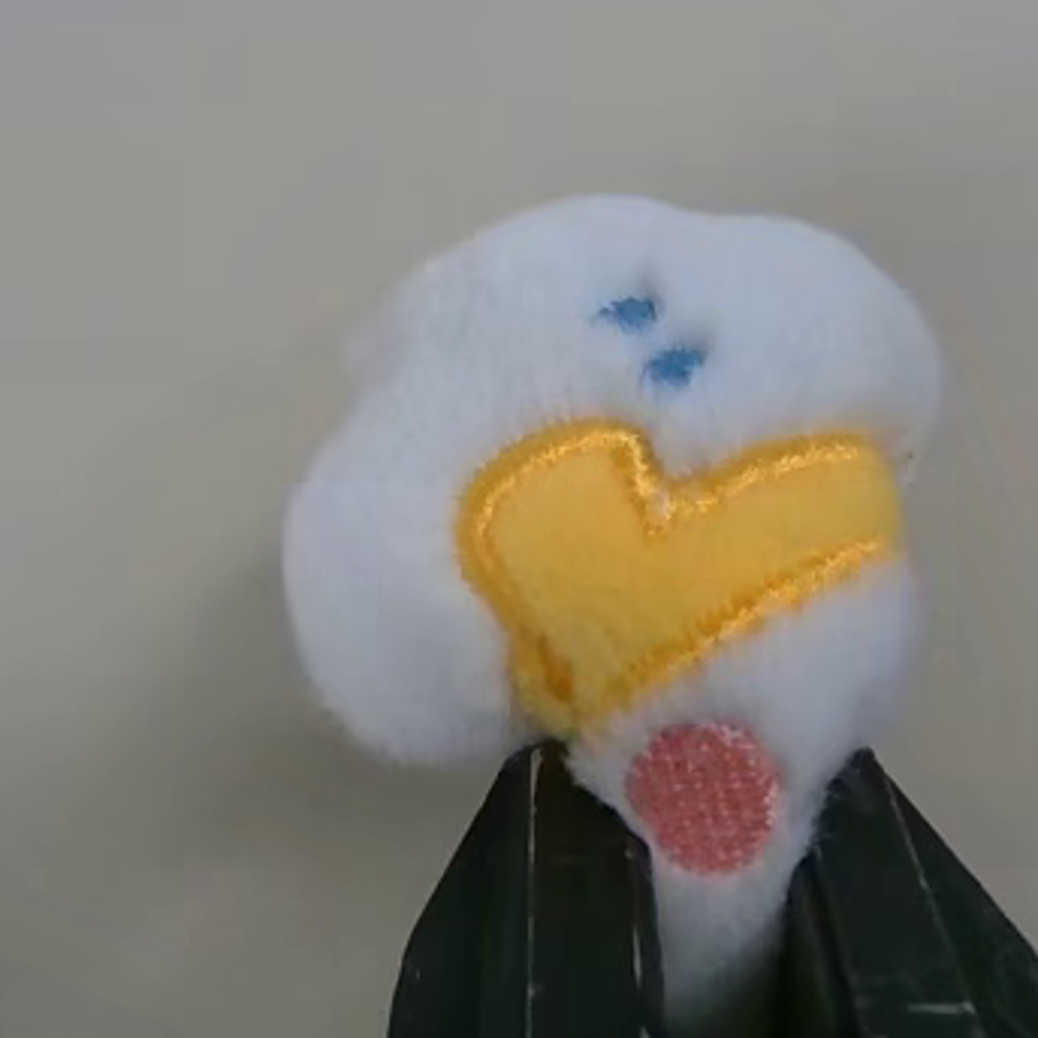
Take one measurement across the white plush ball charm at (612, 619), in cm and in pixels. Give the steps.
Actual size ≈ 4.5 cm
Edge pixels: (293, 499), (883, 722)
Size in the image = √((883 − 293)² + (722 − 499)²) = 631 px
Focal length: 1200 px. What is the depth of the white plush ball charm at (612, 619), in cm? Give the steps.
Distance from the camera = focal length × actual size / size in the image = 1200 × 4.5 / 631 = 8.6 cm
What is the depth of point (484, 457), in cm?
8.4
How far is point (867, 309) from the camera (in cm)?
8.9
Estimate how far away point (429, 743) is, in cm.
8.5
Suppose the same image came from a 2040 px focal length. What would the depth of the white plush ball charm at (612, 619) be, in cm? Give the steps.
Distance from the camera = focal length × actual size / size in the image = 2040 × 4.5 / 631 = 14.5 cm
